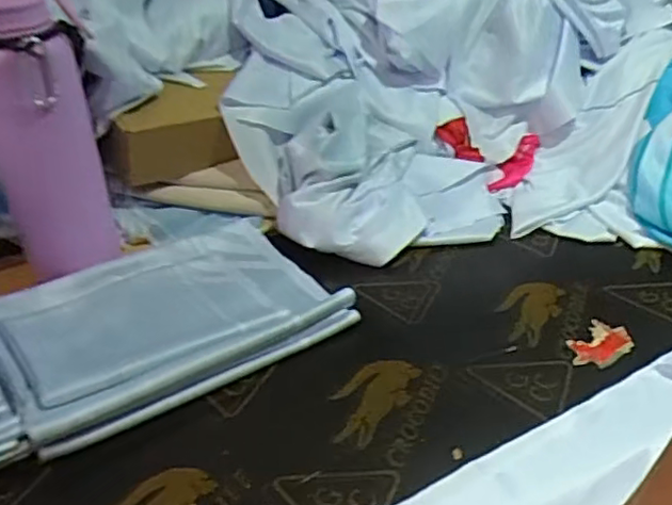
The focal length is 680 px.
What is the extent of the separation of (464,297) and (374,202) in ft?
0.515

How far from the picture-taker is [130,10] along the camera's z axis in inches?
27.39

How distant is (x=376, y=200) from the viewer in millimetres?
767

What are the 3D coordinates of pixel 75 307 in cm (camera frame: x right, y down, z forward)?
(-23.8, 5.0, 63.2)

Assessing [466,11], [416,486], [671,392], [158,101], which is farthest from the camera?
[466,11]

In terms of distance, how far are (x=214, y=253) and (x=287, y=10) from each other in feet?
1.082

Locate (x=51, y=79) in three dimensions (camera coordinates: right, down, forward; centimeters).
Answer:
(-23.9, -14.5, 58.9)

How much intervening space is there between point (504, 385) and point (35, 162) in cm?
45.8

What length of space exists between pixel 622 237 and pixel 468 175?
0.202 m

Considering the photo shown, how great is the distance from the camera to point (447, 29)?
2.848 feet

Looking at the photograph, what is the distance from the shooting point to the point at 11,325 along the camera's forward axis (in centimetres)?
60.0

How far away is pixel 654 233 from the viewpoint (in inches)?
29.38

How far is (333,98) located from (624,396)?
1.536ft

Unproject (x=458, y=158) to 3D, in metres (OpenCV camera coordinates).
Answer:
(0.157, -0.121, 0.869)

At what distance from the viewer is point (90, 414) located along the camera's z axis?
0.517 m

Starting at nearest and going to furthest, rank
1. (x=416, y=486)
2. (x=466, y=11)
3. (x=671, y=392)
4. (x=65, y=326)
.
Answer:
(x=416, y=486) < (x=671, y=392) < (x=65, y=326) < (x=466, y=11)

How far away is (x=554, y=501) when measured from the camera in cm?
44.9

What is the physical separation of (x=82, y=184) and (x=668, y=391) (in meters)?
0.563

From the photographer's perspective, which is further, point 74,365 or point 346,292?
point 346,292

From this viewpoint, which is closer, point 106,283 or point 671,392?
point 671,392

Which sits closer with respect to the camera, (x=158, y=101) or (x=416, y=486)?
(x=416, y=486)

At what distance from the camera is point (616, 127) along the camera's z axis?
868 mm

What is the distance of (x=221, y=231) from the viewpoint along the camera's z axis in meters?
0.752
